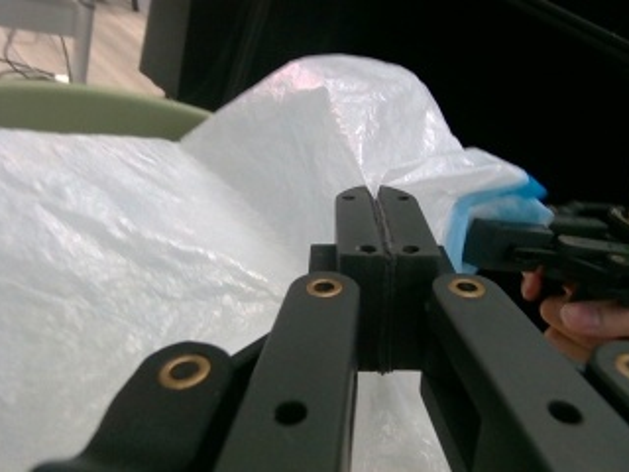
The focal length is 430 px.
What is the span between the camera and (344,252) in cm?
8.8

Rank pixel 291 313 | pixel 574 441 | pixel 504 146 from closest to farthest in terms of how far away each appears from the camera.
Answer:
1. pixel 574 441
2. pixel 291 313
3. pixel 504 146

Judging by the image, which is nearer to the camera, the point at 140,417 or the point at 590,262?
the point at 140,417

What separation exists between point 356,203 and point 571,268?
140mm

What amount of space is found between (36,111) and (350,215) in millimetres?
167

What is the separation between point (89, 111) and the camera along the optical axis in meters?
0.212

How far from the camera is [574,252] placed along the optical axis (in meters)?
0.197

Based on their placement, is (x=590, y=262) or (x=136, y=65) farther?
(x=136, y=65)

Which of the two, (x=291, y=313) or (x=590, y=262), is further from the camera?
(x=590, y=262)

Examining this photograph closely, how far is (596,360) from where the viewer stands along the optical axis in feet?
0.189

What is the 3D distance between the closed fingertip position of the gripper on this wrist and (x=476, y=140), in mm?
1144

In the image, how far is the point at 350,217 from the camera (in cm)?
10.6

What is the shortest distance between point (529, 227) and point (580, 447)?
0.180 metres

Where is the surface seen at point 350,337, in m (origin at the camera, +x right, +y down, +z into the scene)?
(0.006, 0.015, 0.065)

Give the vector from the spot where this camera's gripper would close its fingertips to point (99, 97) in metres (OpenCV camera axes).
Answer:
(-0.116, -0.062, 0.105)

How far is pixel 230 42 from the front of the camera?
1.658 meters

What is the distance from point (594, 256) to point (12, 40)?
2.532 meters

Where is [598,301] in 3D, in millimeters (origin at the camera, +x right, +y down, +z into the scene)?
(146, 34, 207)

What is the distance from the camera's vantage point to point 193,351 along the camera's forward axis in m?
0.065

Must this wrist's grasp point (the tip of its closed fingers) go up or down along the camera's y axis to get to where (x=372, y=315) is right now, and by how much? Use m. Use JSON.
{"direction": "down", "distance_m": 0.021}

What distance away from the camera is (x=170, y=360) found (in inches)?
2.49

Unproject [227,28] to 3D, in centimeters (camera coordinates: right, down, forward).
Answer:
(-32.8, -78.5, 163.5)

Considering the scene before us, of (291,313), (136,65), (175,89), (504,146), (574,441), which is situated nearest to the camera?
(574,441)

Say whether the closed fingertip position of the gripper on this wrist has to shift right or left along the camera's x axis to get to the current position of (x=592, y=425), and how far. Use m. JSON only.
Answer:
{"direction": "right", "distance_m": 0.019}

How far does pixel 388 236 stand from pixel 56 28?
2035 mm

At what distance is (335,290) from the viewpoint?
0.079 metres

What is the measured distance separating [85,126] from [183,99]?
1.751m
